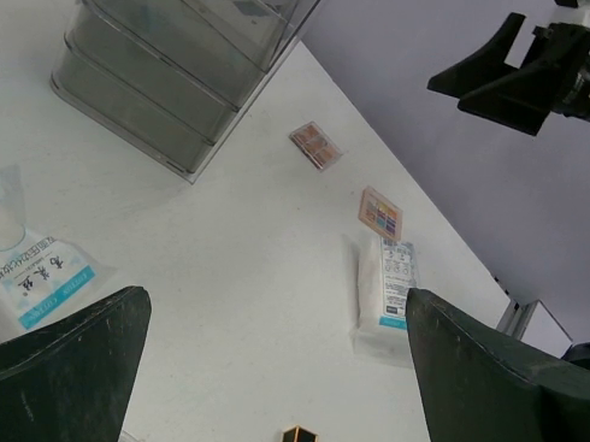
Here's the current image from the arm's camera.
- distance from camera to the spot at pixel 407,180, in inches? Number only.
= 32.7
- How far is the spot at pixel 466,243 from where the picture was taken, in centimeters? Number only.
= 90.2
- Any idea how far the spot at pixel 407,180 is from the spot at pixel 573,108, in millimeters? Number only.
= 360
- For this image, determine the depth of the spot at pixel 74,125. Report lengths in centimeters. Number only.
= 47.2
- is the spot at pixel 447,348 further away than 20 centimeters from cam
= nope
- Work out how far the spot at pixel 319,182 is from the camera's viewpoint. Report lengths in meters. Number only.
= 0.671
